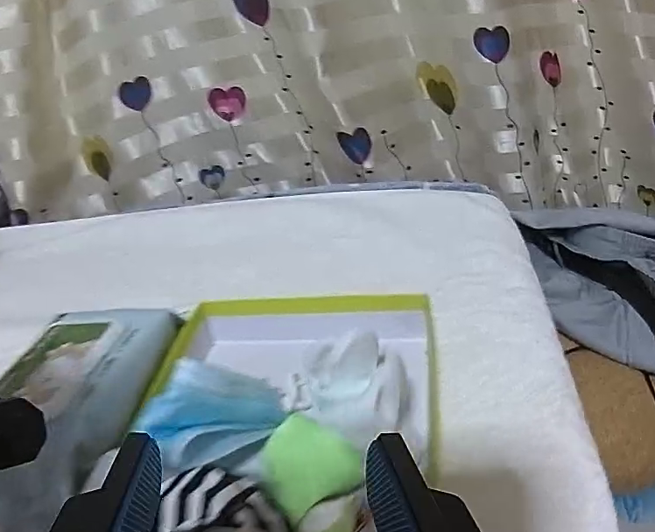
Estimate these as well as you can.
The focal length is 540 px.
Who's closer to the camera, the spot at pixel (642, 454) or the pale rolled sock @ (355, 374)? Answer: The pale rolled sock @ (355, 374)
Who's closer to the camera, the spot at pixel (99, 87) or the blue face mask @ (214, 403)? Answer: The blue face mask @ (214, 403)
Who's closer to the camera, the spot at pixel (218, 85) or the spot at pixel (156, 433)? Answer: The spot at pixel (156, 433)
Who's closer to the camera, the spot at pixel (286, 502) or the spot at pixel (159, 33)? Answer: The spot at pixel (286, 502)
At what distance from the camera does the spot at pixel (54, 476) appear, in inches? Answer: 8.4 inches
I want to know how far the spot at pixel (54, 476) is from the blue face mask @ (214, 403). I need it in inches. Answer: 3.4 inches
